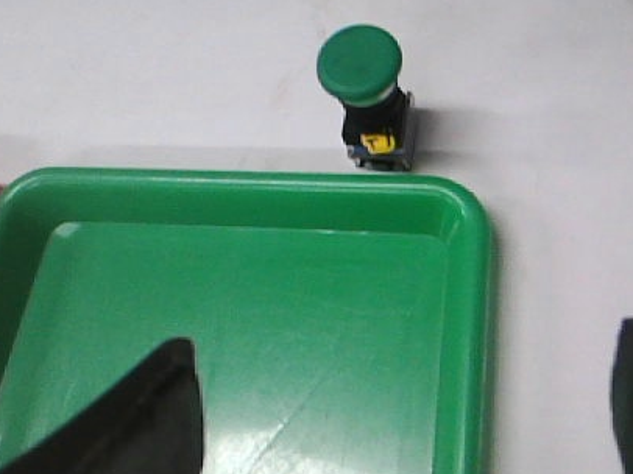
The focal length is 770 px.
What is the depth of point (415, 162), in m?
0.394
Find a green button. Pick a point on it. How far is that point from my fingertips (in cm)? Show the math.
Where the fingertips would meet: pixel (417, 387), depth ≈ 11.7 cm
Green button: pixel (362, 55), depth ≈ 33.5 cm
Ahead = object depth − fingertip depth = 33.5 − 11.7 = 21.8 cm
Right of the fingertips ≈ -1.8 cm
Down from the fingertips ≈ -8.5 cm
Straight-line distance = √(ahead² + right² + down²) = √(21.8² + (-1.8)² + (-8.5)²) = 23.5 cm
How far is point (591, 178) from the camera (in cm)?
37.7
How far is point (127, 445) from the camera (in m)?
0.086
